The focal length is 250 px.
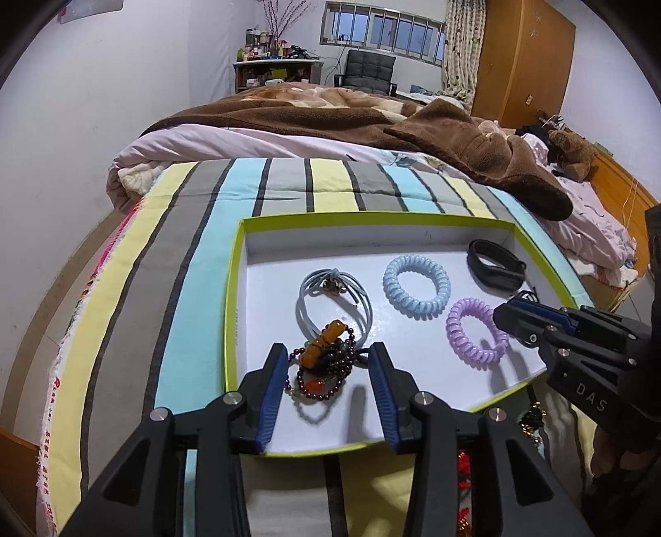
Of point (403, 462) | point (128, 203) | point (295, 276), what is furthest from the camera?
point (128, 203)

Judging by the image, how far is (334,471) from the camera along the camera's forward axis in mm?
102

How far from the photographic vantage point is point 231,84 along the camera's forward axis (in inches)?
63.16

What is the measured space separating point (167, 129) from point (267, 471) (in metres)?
0.661

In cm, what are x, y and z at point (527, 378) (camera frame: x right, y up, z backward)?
(15.2, -7.1, -13.7)

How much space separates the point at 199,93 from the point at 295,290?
77.04 inches

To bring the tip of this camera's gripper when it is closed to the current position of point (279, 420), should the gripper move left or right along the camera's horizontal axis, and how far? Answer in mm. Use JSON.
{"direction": "left", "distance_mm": 24}

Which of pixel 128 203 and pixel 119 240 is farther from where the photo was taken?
pixel 128 203

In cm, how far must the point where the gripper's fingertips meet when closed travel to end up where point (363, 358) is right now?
2.5

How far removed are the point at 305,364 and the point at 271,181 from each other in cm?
21.5

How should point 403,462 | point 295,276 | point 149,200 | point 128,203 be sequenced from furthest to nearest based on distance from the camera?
point 128,203 → point 149,200 → point 295,276 → point 403,462

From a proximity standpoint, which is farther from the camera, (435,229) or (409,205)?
(409,205)

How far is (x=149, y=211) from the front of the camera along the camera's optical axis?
21.8cm

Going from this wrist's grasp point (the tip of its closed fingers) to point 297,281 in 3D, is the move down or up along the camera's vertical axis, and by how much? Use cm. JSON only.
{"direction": "up", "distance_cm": 3.7}

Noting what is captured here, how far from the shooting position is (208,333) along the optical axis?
0.144 meters

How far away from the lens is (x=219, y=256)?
0.187 meters

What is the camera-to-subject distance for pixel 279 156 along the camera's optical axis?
442 millimetres

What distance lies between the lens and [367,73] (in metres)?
1.704

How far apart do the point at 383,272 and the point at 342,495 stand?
0.153m

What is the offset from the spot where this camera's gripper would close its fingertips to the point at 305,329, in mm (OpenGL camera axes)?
(-13, 7, -22)

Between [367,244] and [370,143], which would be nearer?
[367,244]

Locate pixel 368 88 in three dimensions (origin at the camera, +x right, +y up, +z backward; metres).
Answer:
(0.376, 1.765, -1.761)

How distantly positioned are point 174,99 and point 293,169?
1554mm

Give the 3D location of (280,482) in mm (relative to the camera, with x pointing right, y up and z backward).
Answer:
(-22, -97, -95)

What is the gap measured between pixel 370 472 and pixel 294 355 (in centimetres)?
7.8

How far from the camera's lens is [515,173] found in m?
0.406

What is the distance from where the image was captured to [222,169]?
28.0 cm
